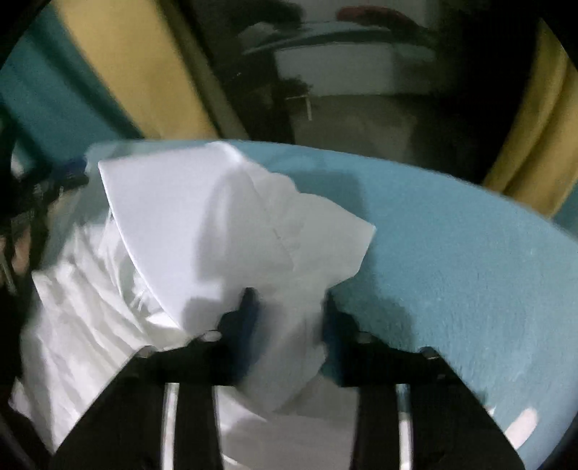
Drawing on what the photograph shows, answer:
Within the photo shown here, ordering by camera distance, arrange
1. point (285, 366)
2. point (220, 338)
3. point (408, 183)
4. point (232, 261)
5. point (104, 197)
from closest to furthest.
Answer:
point (220, 338) < point (285, 366) < point (232, 261) < point (408, 183) < point (104, 197)

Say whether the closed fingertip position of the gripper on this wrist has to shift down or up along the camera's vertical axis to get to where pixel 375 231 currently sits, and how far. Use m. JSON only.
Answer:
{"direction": "up", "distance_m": 0.042}

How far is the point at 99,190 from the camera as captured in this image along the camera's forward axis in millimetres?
298

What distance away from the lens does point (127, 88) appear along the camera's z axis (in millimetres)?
282

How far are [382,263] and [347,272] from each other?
0.026m

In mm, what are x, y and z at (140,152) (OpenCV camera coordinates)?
(-264, -157, 317)

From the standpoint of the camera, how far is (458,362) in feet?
0.310

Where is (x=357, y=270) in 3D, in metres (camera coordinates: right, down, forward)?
(0.048, 0.021, 0.144)

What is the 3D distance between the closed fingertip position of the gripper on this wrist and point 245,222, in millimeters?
56

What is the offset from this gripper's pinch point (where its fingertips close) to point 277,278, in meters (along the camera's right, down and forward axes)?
(-0.006, -0.012, 0.008)

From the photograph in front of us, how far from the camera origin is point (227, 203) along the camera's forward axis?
0.137m

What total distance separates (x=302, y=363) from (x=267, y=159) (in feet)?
0.631

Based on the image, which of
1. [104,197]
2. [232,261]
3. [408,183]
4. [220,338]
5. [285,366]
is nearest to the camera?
[220,338]

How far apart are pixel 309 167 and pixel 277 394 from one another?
186mm

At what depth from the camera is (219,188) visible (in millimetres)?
137

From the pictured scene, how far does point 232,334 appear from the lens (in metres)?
0.080

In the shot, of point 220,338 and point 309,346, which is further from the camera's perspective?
point 309,346

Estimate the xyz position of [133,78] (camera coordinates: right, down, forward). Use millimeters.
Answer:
(-292, -306, 261)

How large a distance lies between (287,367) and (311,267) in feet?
0.223

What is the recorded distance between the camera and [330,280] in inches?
5.58

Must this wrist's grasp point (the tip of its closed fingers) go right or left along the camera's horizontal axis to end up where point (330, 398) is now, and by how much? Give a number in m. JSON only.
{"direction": "right", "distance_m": 0.025}

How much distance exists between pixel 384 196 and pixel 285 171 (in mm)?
96

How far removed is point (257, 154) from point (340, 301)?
177 millimetres

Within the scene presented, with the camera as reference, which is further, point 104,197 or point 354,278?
point 104,197

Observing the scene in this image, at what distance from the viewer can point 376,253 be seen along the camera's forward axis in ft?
0.484

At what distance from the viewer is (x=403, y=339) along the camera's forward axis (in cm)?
11.5

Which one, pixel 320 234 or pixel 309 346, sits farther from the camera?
pixel 320 234
